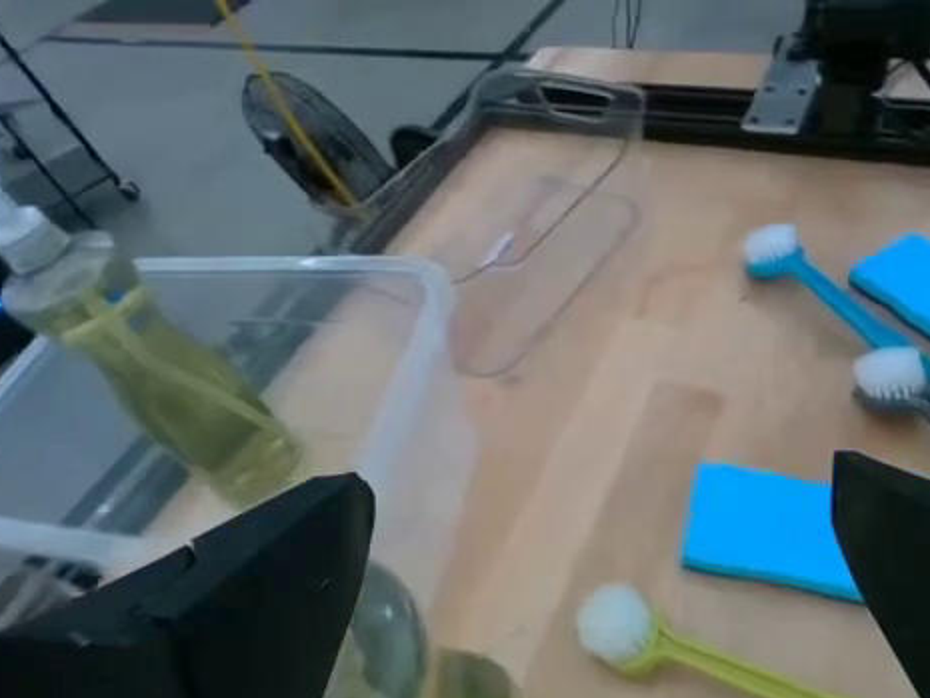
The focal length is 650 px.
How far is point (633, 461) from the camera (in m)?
0.420
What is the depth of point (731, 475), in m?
0.382
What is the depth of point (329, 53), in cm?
312.6
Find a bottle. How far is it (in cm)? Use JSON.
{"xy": [75, 293], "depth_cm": 32.3}
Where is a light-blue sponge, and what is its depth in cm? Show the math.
Position in the image: (759, 523)
Endpoints: (769, 583), (789, 479)
Span in the image = √((789 − 769)² + (583 − 479)²) = 106 px
True span ≈ 6.1 cm
Distance from the camera = focal length × true span ÷ span in the image = 650 × 6.1 ÷ 106 = 37.4 cm
